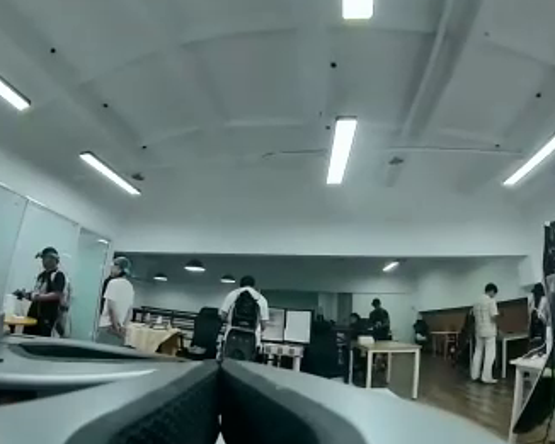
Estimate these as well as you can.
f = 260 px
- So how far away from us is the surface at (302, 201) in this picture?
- 462.5 cm
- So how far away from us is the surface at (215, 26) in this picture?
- 217.0 cm
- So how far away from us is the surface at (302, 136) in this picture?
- 382.4 cm
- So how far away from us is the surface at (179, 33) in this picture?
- 218.5 cm
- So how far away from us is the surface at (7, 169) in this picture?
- 236.7 cm
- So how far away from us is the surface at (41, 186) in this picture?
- 294.6 cm
